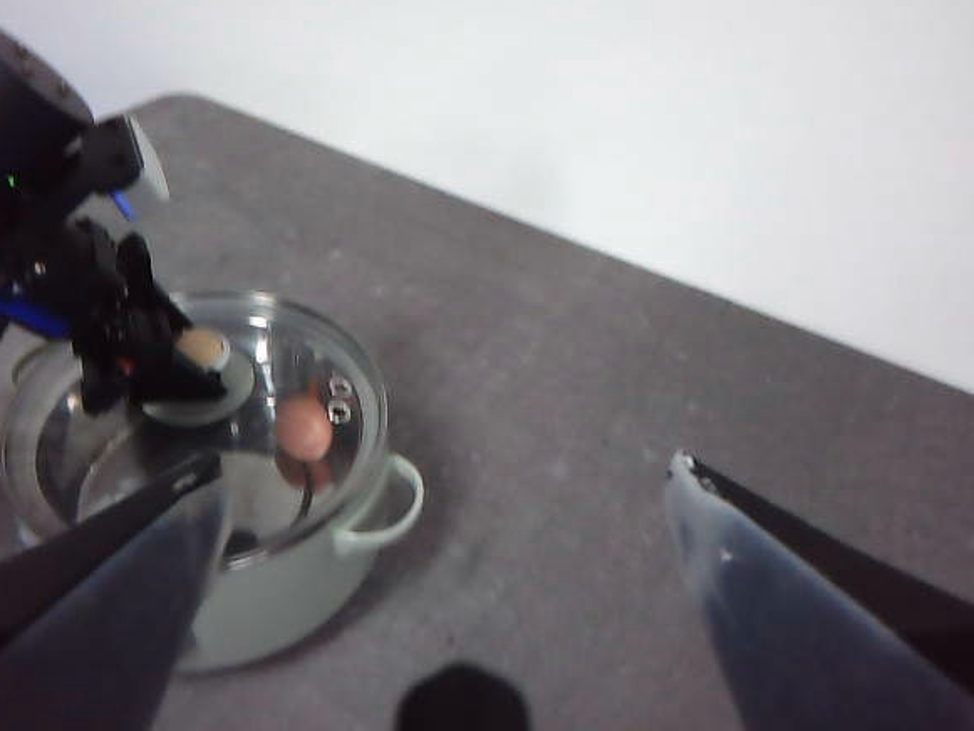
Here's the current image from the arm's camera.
(1) I need to point straight at the pot at pixel (305, 599). How much left/right, how much up/down?
Solution: left by 90 millimetres / down by 257 millimetres
(2) How far are the tips of the gripper jaws from the egg at pixel (300, 423)?
Solution: 441 millimetres
(3) For this image, determine the depth of the pot at pixel (305, 599).
Solution: 472 millimetres
